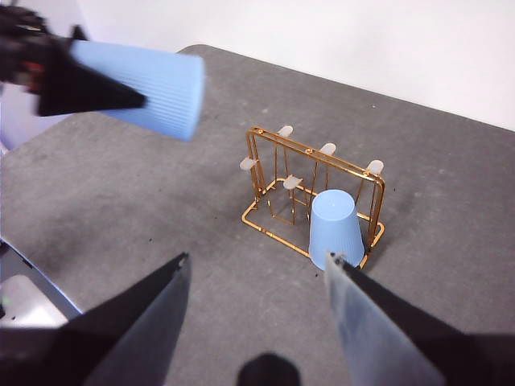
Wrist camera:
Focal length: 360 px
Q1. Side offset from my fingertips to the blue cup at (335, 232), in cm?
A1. 9.3 centimetres right.

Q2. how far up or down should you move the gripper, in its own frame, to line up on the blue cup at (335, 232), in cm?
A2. 14.7 centimetres down.

